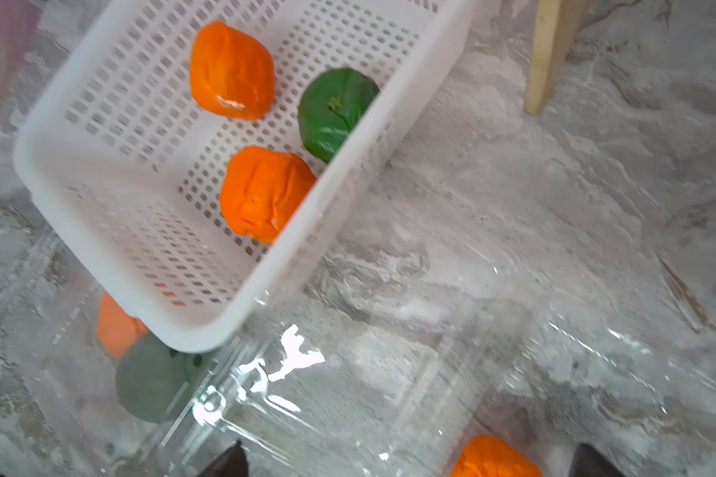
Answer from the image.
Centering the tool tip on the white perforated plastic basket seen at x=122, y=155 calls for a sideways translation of 26.3 cm to the left.
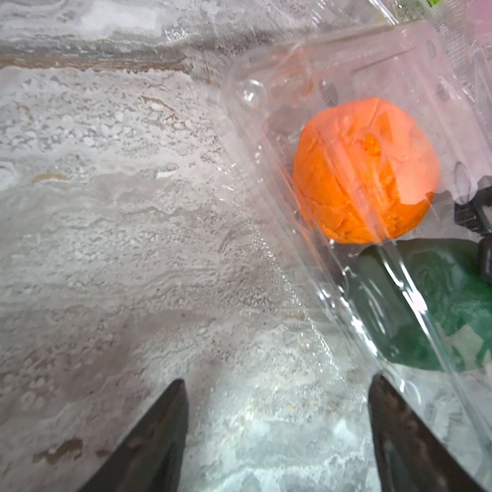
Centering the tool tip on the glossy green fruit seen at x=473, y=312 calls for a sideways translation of 7.9 cm to the right.
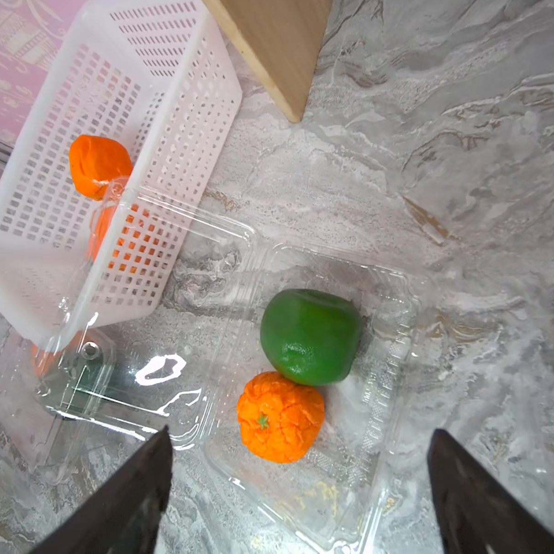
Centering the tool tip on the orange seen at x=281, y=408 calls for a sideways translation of 1.0 cm to the left.
